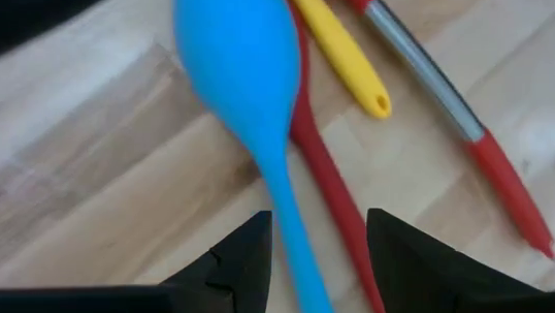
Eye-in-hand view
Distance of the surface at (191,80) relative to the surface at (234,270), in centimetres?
11.5 cm
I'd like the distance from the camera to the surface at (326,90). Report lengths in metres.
0.185 m
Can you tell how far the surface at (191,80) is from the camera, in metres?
0.160 m
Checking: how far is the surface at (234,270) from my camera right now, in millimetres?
66 mm
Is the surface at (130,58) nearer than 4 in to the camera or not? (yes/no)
No
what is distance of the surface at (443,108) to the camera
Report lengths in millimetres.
196 mm
